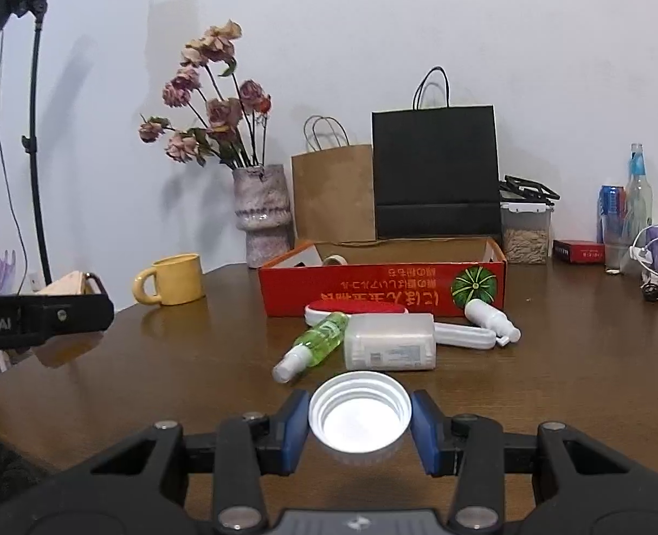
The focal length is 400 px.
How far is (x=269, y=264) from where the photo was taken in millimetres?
597

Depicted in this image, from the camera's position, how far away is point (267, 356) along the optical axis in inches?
17.07

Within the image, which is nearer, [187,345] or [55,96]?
[187,345]

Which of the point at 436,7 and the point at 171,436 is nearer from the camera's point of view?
the point at 171,436

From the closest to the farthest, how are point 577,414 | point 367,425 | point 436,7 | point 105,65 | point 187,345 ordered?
point 367,425, point 577,414, point 187,345, point 436,7, point 105,65

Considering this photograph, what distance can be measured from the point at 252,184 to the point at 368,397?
82.2cm

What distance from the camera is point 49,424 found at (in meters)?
0.308

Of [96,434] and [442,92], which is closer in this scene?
[96,434]

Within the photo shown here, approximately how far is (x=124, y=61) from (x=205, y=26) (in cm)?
34.4

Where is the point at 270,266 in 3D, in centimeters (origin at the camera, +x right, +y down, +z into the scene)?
(-8.7, -0.1, 59.8)

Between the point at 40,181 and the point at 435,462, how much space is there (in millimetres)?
1832

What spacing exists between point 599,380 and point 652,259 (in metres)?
0.429

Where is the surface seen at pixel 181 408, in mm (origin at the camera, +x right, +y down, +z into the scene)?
(-136, 125, 333)

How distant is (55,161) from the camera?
4.281ft

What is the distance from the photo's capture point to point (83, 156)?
1.243 metres

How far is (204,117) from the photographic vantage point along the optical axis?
1.051m

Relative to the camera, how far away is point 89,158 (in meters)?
1.234

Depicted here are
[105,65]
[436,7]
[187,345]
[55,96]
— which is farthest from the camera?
[55,96]

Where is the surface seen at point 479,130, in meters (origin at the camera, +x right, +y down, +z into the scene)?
(0.293, -0.277, 0.731)

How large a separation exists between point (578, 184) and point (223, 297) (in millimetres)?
796

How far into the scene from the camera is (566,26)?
27.39 inches

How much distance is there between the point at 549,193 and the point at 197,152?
792 millimetres

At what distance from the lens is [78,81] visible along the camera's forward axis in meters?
1.192
